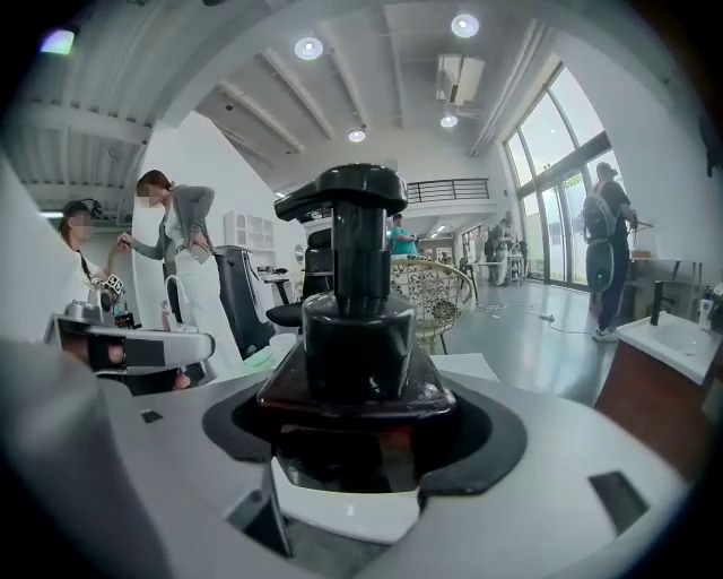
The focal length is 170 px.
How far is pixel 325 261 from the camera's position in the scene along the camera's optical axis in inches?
57.92

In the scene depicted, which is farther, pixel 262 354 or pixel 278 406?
pixel 262 354

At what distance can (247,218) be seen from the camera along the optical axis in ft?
8.601

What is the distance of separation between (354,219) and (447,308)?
549mm

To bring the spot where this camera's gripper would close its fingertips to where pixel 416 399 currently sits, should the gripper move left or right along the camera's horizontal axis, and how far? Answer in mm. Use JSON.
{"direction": "right", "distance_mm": 29}

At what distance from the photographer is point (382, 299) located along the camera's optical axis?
73mm

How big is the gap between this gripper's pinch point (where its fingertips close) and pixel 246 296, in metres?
1.716

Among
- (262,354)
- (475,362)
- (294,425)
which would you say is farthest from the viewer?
(262,354)

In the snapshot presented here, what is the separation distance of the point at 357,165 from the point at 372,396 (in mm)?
93

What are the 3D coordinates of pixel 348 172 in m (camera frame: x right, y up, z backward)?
(-0.005, 0.047, -0.061)

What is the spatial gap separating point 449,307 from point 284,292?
139.2 centimetres

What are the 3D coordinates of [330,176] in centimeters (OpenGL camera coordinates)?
(-1.3, 4.6, -6.3)

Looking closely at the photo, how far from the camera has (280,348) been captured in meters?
0.458

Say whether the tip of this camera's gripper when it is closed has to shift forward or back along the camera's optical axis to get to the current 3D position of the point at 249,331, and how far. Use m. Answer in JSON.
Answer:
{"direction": "forward", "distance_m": 1.298}

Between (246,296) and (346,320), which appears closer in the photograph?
(346,320)

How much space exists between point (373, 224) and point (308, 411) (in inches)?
3.03

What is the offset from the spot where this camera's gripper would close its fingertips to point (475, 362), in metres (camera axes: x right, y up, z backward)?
(0.298, -0.138, -0.263)

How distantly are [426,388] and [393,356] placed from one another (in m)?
0.022

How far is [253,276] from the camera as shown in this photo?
156.8cm

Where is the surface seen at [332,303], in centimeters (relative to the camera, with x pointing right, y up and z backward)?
(-1.2, -0.7, -7.0)

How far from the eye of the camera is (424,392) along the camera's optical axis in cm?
6.2

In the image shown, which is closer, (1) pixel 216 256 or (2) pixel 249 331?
(1) pixel 216 256

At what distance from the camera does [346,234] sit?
7.0cm

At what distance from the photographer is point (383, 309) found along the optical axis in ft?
0.219

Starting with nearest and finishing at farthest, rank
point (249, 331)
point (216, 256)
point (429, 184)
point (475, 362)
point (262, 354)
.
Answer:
point (475, 362) < point (262, 354) < point (216, 256) < point (249, 331) < point (429, 184)

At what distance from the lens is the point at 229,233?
2326 millimetres

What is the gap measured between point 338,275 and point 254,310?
1797mm
